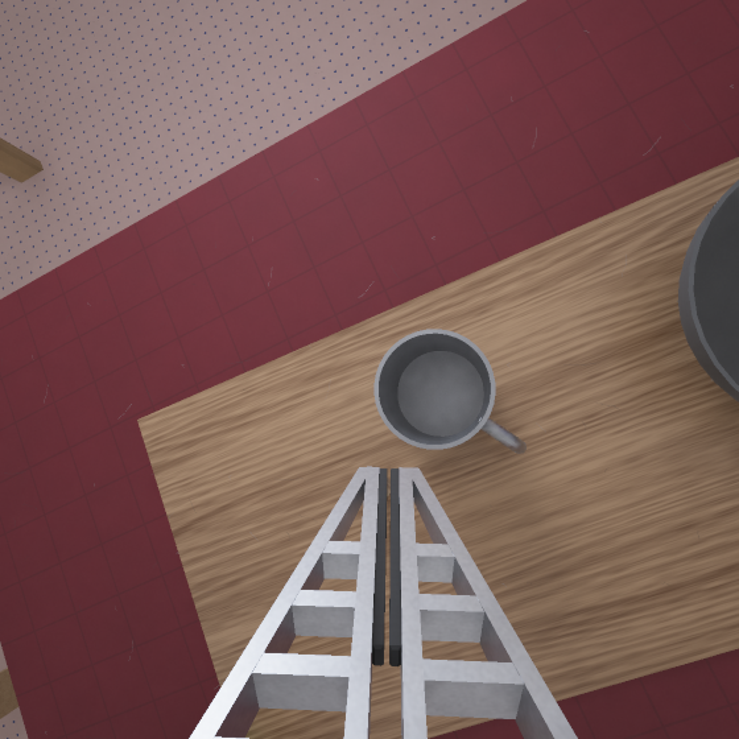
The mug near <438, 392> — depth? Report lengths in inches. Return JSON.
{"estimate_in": 16.3}
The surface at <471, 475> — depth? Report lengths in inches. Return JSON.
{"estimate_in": 16.1}
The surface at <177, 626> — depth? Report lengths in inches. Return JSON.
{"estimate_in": 17.8}
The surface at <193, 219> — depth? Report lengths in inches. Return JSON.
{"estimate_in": 19.0}
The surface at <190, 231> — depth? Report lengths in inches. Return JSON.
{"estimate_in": 19.0}
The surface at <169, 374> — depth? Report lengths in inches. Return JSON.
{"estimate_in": 18.7}
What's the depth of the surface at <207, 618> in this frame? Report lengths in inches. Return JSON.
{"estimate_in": 17.4}
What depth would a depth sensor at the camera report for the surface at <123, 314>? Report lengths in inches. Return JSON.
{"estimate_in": 19.3}
